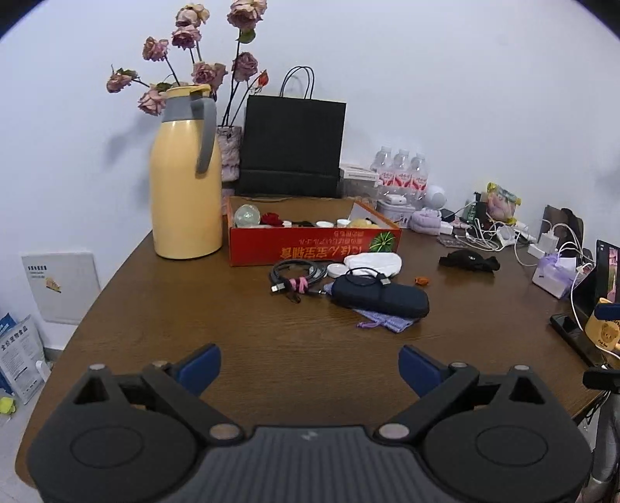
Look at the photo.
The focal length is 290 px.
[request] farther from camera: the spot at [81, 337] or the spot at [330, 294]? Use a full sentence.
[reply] Of the spot at [81, 337] and the spot at [330, 294], the one sitting further away is the spot at [330, 294].
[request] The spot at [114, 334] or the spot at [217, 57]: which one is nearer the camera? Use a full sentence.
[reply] In the comparison between the spot at [114, 334] and the spot at [217, 57], the closer to the camera is the spot at [114, 334].
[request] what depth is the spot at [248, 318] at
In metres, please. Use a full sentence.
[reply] The spot at [248, 318] lies at roughly 0.368 metres from the camera.
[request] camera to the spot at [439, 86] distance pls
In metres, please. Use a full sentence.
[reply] In this image, the depth of the spot at [439, 86] is roughly 0.712 metres.
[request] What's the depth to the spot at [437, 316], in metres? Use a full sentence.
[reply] The distance between the lens and the spot at [437, 316] is 0.411 metres.
